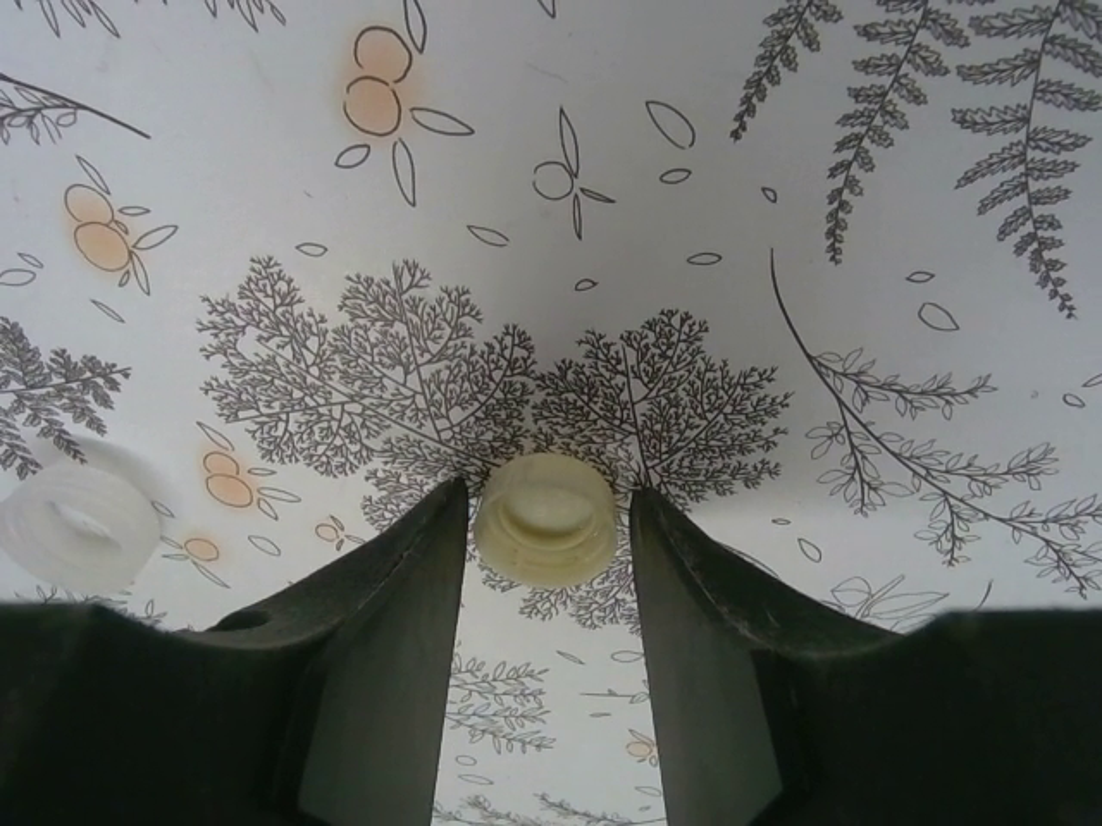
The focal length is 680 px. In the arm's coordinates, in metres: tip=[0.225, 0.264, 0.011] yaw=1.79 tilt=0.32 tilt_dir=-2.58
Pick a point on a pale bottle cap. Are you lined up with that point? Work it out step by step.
Pale bottle cap: at (546, 517)
Spot straight below the gripper: (546, 497)
Offset right in the image: about 0.001 m
Offset up in the image: about -0.001 m
Image right, in the arm's axes = (cos(yaw), sin(yaw)) = (cos(1.79), sin(1.79)) = (-0.217, 0.976)
Image up, in the arm's axes = (-sin(yaw), cos(yaw)) = (-0.976, -0.217)
Move = offset right * image right + offset up * image up = 0.001 * (-0.217, 0.976) + (-0.001) * (-0.976, -0.217) = (0.001, 0.001) m
New position = tip + move = (0.225, 0.264) + (0.001, 0.001) = (0.226, 0.265) m
Length of the move = sqrt(0.001^2 + 0.001^2) = 0.001 m
Lined up (within 0.02 m)? 0.001 < 0.02, so yes
